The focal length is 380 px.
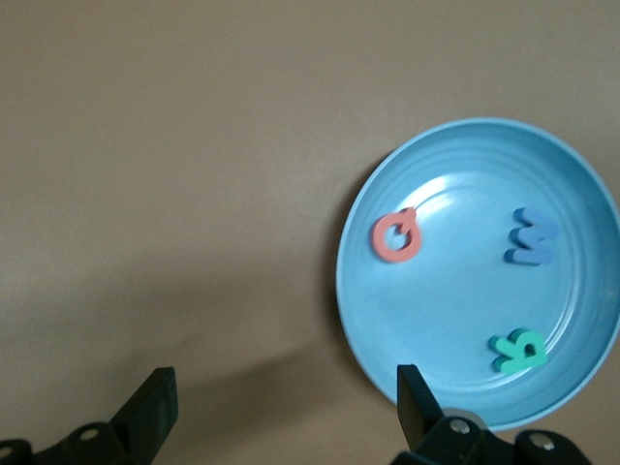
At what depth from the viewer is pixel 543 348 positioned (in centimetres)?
25.1

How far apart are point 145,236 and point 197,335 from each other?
0.229 feet

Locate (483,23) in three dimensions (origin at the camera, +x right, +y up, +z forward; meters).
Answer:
(0.121, 0.149, 0.262)

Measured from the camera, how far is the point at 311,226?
0.805ft

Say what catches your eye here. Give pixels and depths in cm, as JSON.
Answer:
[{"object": "blue plate", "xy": [466, 300], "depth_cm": 25.4}]

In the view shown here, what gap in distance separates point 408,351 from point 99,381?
0.196m

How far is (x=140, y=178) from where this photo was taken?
0.764 ft

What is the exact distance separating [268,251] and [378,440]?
0.147 m

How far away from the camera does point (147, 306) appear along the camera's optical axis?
0.764 ft

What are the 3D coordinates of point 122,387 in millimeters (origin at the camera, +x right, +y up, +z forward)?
(-118, -95, 231)

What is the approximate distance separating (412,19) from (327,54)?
0.214 ft

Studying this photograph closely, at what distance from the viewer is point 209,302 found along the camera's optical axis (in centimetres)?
23.7

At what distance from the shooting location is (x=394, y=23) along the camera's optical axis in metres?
0.254

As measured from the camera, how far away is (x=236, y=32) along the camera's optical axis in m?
0.241

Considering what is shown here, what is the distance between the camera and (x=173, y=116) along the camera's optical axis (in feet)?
0.773

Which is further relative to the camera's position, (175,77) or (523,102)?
(523,102)

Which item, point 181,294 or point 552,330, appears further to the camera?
point 552,330

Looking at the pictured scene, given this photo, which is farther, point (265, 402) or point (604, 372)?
point (604, 372)
